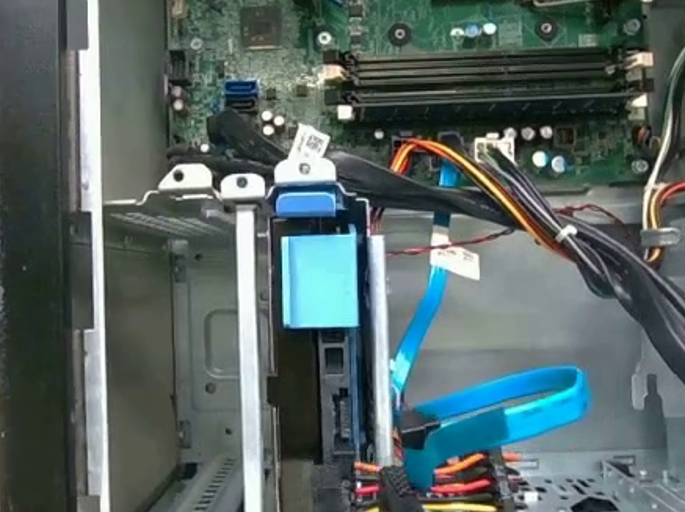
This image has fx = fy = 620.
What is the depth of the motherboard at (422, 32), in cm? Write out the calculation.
Actual size ≈ 24.4 cm
Opposite edges: (170, 32), (645, 32)
Apparent size = 645 - 170 = 475 px
Distance = focal length × actual size / apparent size = 620 × 24.4 / 475 = 31.8 cm
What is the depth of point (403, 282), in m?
0.331
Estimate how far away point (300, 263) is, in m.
0.176
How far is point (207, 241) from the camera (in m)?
0.330
